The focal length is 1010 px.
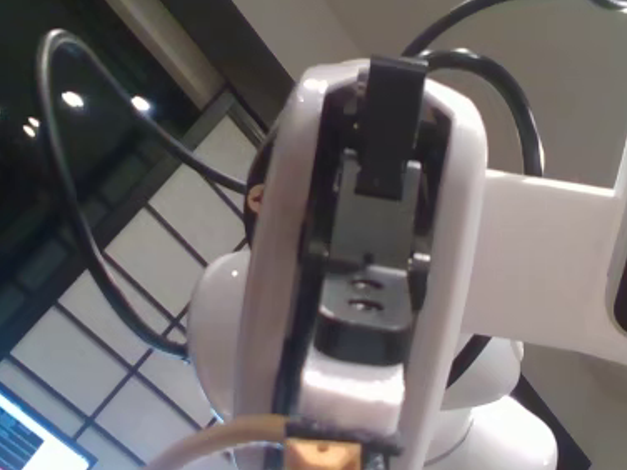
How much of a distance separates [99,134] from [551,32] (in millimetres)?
1348

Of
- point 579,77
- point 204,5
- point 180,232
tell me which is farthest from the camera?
point 180,232

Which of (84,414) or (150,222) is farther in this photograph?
(150,222)

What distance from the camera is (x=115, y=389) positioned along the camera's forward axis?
8.395 ft

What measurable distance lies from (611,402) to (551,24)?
158.4 centimetres

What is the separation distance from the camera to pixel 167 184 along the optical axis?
306.7 cm

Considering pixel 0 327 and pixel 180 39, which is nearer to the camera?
pixel 0 327

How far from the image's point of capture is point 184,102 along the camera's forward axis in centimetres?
316.9

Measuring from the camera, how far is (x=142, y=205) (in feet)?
9.649

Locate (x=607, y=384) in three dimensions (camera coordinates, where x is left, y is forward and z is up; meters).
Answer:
(-0.964, 3.290, -0.488)

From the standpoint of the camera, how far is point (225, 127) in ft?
10.371

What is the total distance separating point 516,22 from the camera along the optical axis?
7.722ft

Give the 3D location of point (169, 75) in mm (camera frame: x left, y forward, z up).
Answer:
(435, 3123, 479)

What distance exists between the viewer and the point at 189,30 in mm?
2971

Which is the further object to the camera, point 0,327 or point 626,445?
point 626,445

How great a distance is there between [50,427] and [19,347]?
37.6cm

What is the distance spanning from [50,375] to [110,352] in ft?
0.518

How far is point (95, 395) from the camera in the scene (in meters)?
2.537

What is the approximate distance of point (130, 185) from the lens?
2971 millimetres

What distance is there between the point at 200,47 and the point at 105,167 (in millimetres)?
446

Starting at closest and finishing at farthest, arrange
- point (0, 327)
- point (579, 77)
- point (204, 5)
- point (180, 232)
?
point (579, 77), point (0, 327), point (204, 5), point (180, 232)

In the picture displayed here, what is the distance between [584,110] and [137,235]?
51.72 inches

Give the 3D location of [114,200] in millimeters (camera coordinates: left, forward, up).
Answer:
(569, 2942, 97)
